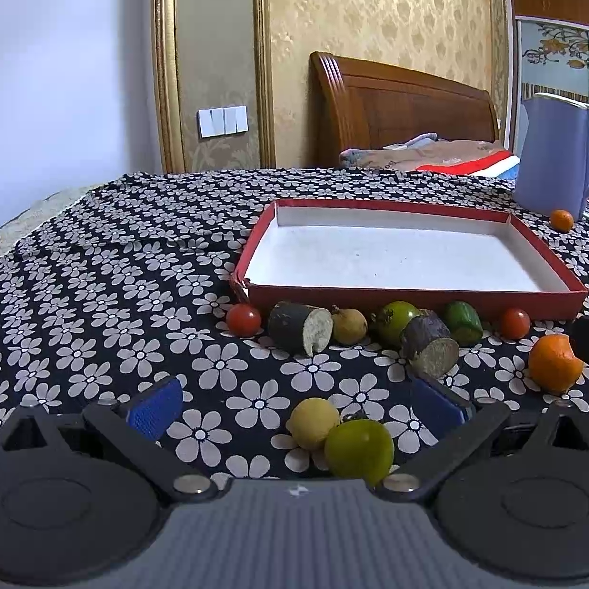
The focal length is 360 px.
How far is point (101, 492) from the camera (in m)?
0.05
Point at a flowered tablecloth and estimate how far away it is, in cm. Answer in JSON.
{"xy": [120, 286], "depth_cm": 33.8}
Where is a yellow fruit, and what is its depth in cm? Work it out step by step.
Position in the image: (314, 416)
Endpoints: (295, 442), (328, 400)
Size in the image = sqrt((328 - 295)**2 + (442 - 400)**2) = 53 px
True size ~ 2.8 cm
Depth = focal length * true size / size in the image = 360 * 2.8 / 53 = 19.0 cm
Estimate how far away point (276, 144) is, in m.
1.25
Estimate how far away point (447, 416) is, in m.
0.10
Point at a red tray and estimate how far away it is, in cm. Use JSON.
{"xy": [411, 297], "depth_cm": 26.1}
